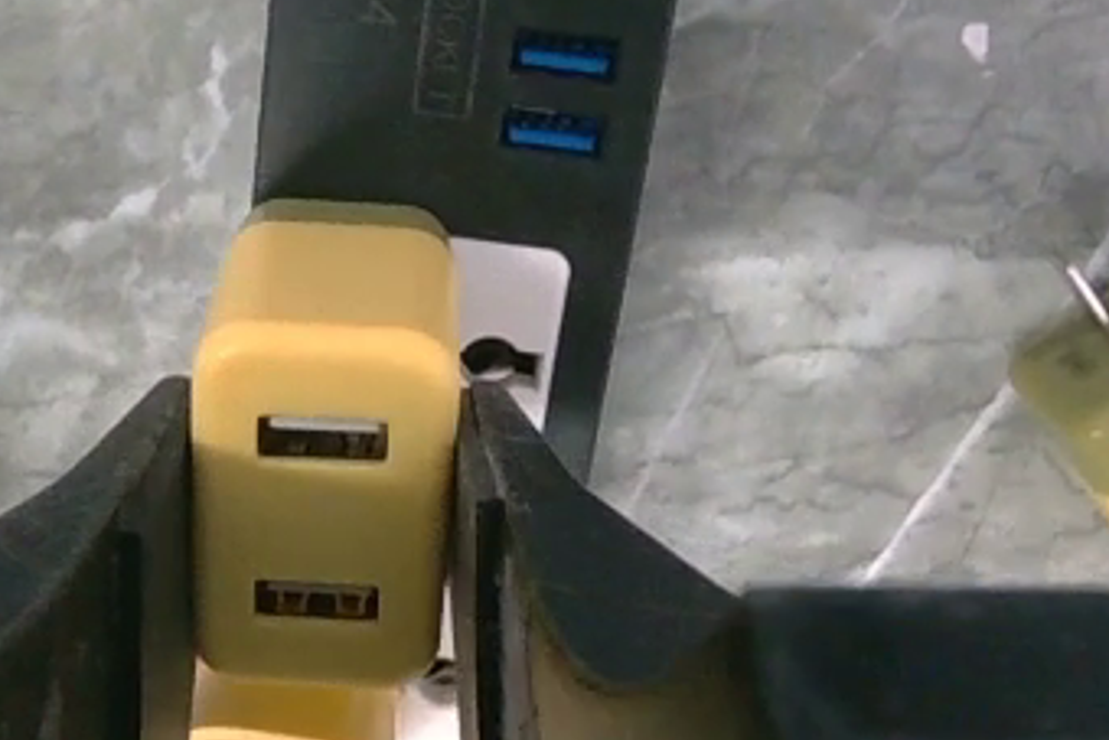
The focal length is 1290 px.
<question>What's the actual width across the yellow plug at pixel <331, 376>? In centimetres, please.</question>
<answer>about 2.6 centimetres</answer>
<question>Depth estimate for the yellow plug at pixel <331, 376>, please. In centimetres, please.</question>
<answer>about 12.7 centimetres</answer>
<question>Could you tell me how long the yellow plug at pixel <331, 376> is in the real world? In centimetres, please.</question>
<answer>about 5.3 centimetres</answer>
